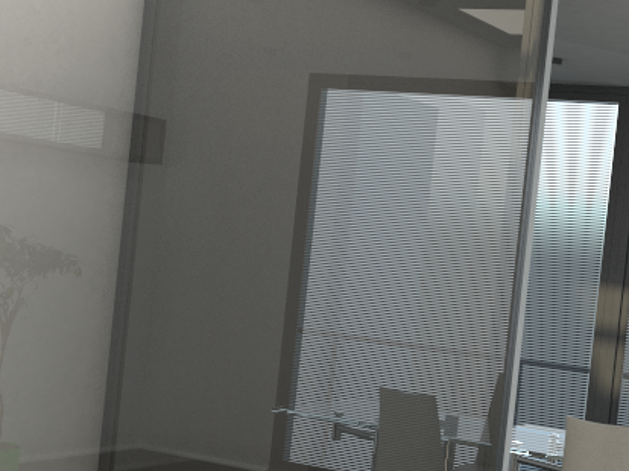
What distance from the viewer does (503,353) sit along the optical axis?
15.0 feet

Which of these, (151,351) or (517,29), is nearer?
(151,351)

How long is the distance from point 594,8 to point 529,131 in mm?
1382

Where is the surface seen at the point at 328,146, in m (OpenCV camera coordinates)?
(0.04, -0.23, 3.52)

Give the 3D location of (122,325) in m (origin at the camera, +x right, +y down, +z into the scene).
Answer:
(-0.40, 0.19, 2.90)

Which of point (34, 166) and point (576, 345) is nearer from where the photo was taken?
point (34, 166)

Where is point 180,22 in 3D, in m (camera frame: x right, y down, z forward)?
(-0.28, -0.46, 2.98)

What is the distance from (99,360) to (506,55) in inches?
80.5

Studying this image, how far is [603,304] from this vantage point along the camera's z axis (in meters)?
7.92

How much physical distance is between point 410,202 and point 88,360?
1364mm

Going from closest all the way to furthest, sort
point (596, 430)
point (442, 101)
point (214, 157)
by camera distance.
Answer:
point (214, 157) < point (442, 101) < point (596, 430)

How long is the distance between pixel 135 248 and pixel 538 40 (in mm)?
2134

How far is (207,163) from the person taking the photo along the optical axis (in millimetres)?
3102

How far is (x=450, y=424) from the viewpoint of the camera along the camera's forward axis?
4.26m

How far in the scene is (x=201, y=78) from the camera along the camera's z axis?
306cm

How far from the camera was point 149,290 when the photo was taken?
2.97 meters

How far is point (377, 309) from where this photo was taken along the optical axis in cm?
381

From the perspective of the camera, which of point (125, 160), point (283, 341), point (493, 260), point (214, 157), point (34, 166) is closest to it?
point (34, 166)

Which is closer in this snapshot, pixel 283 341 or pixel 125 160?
pixel 125 160

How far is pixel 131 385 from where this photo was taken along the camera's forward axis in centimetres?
294

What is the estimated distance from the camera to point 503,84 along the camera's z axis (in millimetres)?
4378

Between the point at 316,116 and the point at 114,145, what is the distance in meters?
0.76

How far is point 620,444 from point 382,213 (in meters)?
2.11
